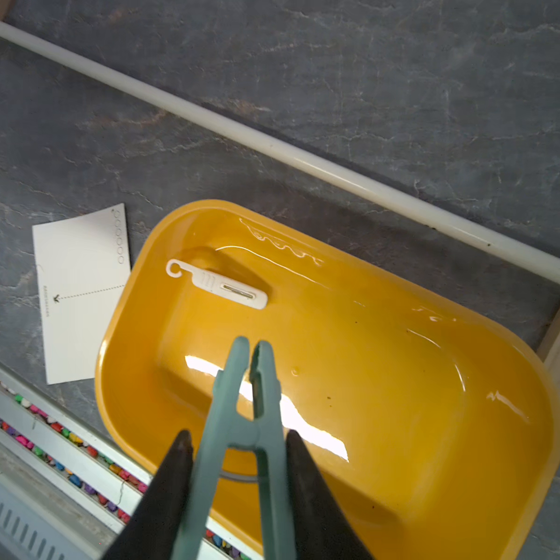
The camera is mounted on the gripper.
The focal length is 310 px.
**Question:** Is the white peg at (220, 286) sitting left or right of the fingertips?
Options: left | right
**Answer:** left

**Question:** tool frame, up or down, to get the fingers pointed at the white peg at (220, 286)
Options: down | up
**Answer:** down

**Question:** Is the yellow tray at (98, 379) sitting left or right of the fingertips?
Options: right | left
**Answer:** left

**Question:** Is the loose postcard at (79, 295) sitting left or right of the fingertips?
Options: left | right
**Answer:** left

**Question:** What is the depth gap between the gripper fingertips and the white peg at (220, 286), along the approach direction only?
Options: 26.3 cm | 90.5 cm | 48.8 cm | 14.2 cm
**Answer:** 14.2 cm

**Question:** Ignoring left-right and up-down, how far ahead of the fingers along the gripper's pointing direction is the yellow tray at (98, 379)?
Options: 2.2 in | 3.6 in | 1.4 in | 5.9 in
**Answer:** 3.6 in

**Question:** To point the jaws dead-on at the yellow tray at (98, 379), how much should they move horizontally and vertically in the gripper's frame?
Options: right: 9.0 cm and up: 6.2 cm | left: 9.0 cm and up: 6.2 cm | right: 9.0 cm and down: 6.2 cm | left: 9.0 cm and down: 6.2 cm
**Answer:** left: 9.0 cm and down: 6.2 cm

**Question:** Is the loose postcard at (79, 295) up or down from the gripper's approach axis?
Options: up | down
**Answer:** down

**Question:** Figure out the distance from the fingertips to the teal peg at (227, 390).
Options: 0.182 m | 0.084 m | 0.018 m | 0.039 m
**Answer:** 0.018 m

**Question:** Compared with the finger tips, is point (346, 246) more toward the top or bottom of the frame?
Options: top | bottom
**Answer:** top

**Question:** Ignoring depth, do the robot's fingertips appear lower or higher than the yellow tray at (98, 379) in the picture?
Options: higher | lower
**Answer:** lower

